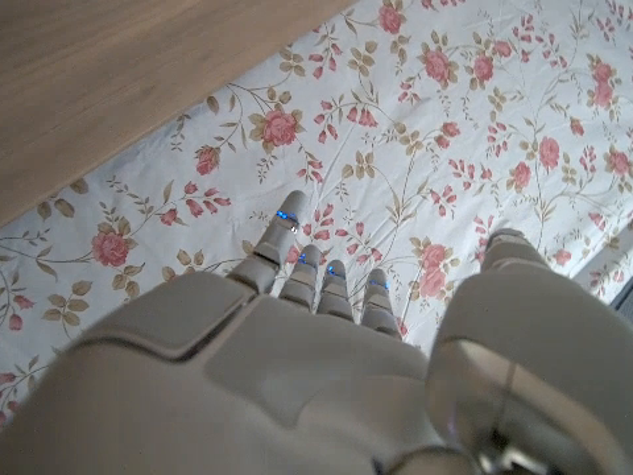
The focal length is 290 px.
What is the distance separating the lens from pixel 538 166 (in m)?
0.589

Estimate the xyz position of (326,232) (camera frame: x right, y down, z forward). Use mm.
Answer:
(20, -7, 526)

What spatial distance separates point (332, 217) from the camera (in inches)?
20.76

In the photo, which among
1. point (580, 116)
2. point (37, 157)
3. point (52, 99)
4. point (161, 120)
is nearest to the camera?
point (52, 99)

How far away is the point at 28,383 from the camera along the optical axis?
1.512 feet

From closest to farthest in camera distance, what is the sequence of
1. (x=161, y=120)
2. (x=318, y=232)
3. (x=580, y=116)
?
(x=161, y=120)
(x=318, y=232)
(x=580, y=116)

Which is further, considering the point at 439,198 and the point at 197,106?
the point at 439,198

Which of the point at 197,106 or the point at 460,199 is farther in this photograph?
the point at 460,199

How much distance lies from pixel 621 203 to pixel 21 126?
1042mm

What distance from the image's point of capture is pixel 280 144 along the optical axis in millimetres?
514

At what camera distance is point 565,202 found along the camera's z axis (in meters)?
0.595

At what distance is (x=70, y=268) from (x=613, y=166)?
1.086m

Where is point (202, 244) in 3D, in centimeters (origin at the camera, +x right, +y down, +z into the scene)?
(-17.8, 1.2, 49.7)

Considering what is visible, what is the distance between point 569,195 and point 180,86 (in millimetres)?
774

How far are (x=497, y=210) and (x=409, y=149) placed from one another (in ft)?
0.749

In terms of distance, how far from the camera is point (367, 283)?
0.495m

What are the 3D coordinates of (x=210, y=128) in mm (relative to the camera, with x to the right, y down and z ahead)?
(-164, -158, 497)

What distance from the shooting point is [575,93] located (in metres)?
0.606

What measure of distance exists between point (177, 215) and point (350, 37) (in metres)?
0.408

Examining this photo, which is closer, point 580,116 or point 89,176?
point 89,176

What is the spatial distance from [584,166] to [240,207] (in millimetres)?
757

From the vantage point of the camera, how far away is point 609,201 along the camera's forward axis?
607 mm

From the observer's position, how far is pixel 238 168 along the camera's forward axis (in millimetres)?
504
